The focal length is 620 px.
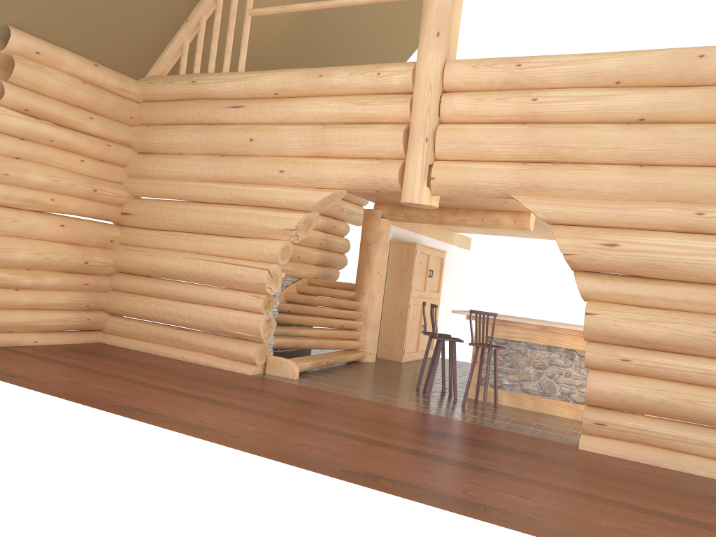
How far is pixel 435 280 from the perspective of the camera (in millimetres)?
13671

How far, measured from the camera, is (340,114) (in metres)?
8.62

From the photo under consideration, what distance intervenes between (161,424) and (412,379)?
534 cm

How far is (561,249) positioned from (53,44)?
7583 millimetres

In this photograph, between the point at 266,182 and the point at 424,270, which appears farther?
the point at 424,270

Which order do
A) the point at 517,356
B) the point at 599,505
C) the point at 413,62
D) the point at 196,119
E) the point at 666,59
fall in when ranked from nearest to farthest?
the point at 599,505
the point at 666,59
the point at 413,62
the point at 517,356
the point at 196,119

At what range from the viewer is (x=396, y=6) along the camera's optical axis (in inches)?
517

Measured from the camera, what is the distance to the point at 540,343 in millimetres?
8739

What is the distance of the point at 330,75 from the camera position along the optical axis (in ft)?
28.5

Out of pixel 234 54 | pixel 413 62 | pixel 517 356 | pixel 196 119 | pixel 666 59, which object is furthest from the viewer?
pixel 234 54

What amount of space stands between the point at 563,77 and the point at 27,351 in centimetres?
790

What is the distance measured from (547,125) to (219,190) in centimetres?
485

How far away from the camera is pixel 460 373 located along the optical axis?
1172cm

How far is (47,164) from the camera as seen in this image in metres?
9.11

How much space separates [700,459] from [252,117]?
7.24 meters

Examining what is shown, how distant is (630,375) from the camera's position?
22.1 feet

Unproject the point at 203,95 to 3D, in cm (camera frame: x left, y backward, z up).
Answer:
(244, -981, 274)

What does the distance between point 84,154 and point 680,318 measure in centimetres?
850

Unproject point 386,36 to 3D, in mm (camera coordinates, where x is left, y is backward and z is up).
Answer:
(-625, -13682, 5130)

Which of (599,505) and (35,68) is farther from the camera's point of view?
(35,68)

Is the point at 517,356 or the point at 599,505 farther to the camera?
the point at 517,356

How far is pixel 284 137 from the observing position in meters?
8.91

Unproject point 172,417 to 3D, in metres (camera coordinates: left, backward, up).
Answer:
(1.80, -6.02, -1.45)
